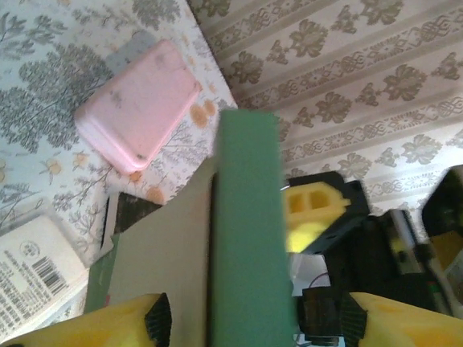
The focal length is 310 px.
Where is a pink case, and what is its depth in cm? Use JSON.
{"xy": [139, 100], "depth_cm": 36.4}
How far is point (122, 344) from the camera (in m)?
0.065
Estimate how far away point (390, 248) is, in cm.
17.0
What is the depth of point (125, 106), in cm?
34.5
